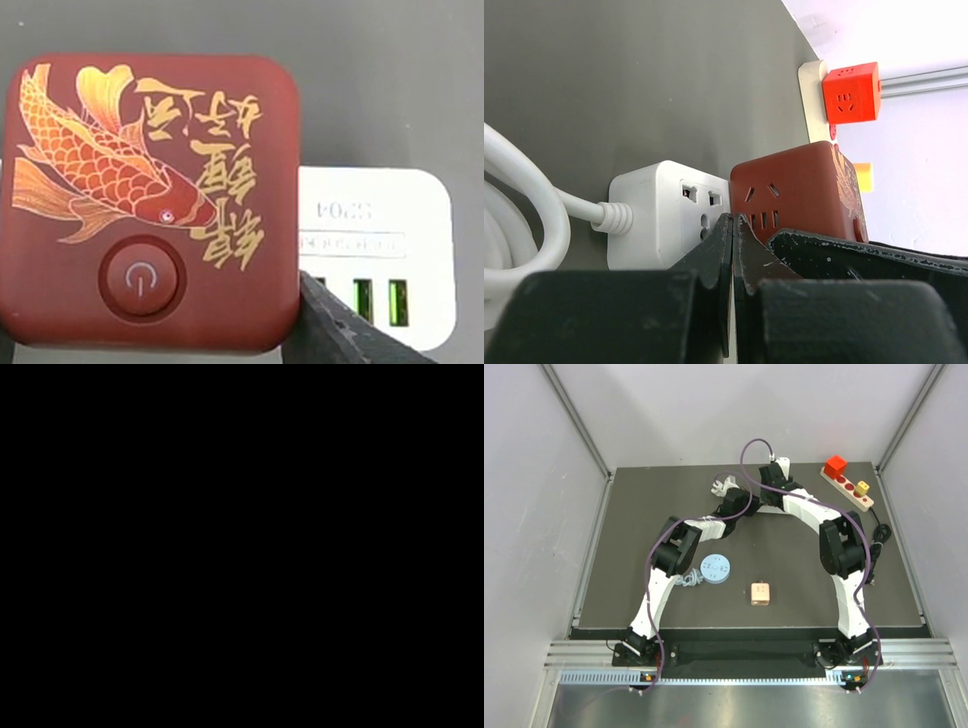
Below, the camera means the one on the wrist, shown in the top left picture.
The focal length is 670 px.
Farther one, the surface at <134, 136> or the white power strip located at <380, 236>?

the white power strip located at <380, 236>

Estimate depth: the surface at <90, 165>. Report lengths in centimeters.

11.8cm

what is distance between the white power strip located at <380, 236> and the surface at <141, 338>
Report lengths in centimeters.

8.6cm

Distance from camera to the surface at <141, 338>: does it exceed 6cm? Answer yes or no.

yes

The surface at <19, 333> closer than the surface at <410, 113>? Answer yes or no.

yes

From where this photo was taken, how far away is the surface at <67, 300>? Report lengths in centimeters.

11.7cm

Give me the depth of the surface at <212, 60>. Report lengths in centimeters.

12.3cm

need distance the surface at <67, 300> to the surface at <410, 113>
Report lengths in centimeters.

15.0cm

